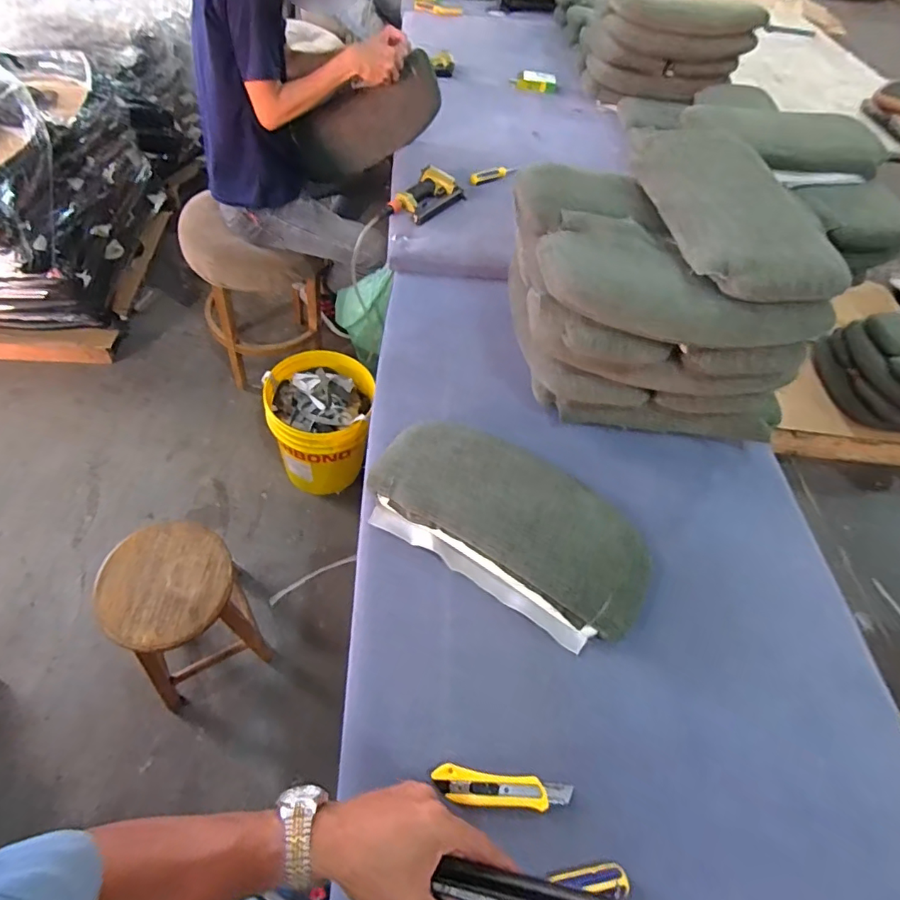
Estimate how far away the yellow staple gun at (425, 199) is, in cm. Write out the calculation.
Endpoints: (387, 216), (447, 173)
Actual size ~ 19.0 cm
Size in pixels = sqrt((447 - 387)**2 + (216 - 173)**2) = 74 px
Focal length ~ 500 px
Depth = focal length * actual size / size in pixels = 500 * 19.0 / 74 = 128.4 cm
